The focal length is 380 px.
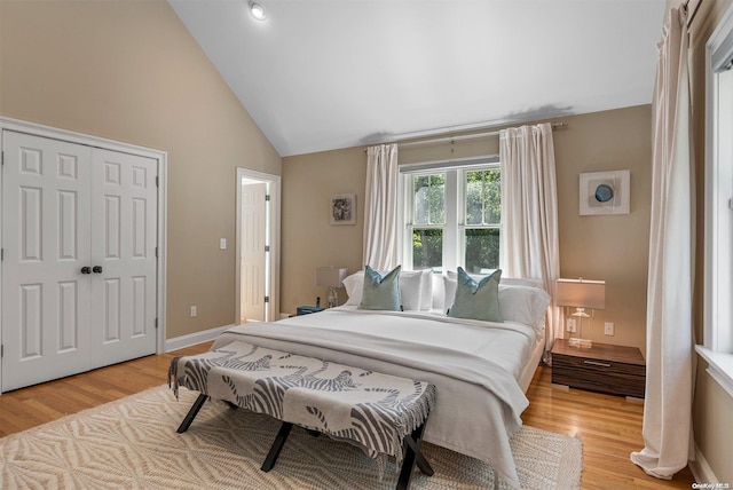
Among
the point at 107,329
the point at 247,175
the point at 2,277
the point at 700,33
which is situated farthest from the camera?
the point at 247,175

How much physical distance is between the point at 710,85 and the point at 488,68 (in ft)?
6.28

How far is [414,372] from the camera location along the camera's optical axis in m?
1.96

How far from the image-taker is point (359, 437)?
1597 mm

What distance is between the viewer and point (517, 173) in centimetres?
372

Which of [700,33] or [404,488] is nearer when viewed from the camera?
[404,488]

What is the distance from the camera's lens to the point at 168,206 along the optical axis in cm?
401

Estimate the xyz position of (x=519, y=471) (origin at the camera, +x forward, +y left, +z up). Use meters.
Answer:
(1.90, -0.77, -1.15)

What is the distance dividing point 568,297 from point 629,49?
204 centimetres

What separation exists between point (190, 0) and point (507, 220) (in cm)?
385

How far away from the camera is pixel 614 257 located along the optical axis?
338cm

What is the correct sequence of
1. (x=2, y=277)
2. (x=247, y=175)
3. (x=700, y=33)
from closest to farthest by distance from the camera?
(x=700, y=33)
(x=2, y=277)
(x=247, y=175)

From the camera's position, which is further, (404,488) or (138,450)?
(138,450)

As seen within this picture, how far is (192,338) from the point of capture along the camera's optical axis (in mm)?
4242

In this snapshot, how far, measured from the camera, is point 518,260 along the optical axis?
367 cm

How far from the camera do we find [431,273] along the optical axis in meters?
3.87

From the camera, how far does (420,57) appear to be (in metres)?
3.50

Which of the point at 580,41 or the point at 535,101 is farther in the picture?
the point at 535,101

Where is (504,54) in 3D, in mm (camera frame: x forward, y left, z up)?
(3256, -1197, 1654)

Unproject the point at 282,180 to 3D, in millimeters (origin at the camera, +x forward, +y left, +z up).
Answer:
(5426, 1217, 935)

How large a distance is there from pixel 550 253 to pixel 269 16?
3.50 metres

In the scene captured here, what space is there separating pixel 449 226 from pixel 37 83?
3893mm

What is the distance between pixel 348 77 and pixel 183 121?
6.12 feet
